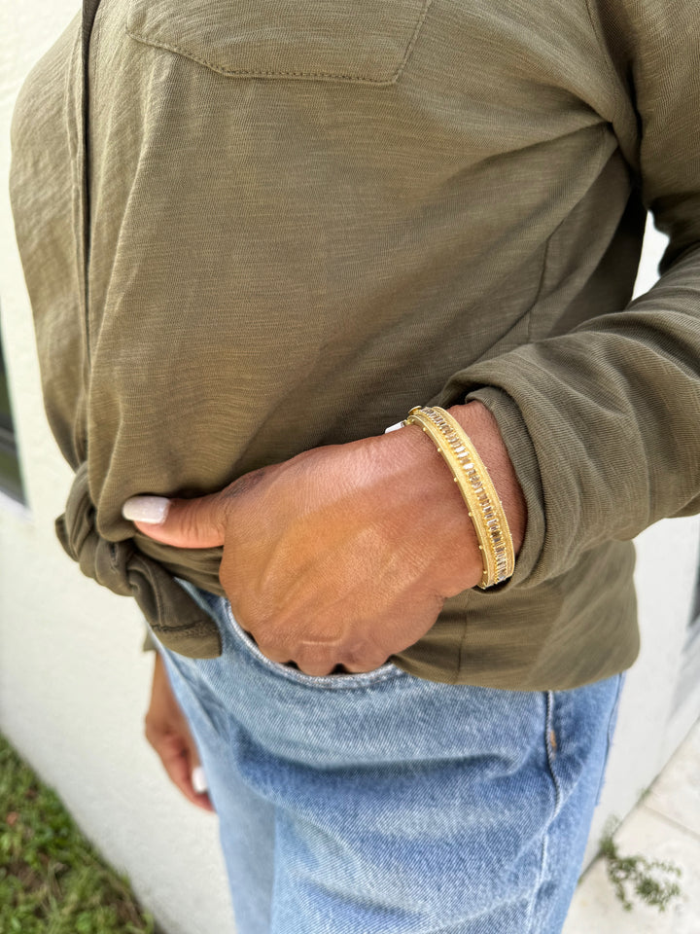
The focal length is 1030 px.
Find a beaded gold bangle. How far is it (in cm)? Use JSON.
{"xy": [472, 489], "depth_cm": 32.7}
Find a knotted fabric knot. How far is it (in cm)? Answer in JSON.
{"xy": [135, 578], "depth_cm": 42.3}
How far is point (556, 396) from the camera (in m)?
0.330
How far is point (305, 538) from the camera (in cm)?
34.3
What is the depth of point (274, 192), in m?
0.331
